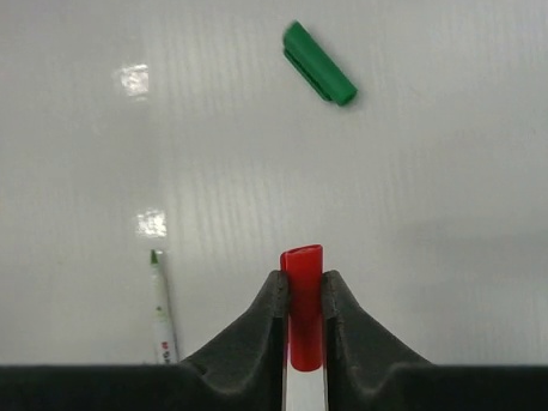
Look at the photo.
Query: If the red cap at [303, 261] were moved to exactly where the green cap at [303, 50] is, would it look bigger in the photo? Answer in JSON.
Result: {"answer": "no"}
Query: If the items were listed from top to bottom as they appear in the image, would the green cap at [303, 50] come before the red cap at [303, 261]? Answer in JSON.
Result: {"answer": "yes"}
